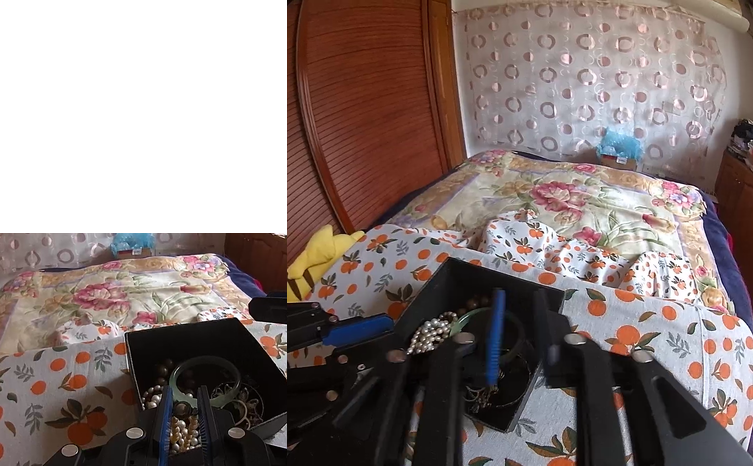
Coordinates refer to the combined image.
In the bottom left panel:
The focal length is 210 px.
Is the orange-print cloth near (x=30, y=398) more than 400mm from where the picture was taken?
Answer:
No.
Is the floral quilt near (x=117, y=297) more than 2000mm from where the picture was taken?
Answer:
No.
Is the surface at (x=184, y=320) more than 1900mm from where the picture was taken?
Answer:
No.
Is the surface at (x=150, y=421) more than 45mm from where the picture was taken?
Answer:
Yes.
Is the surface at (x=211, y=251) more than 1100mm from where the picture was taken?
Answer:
Yes.
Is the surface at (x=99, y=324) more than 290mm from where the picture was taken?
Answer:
Yes.
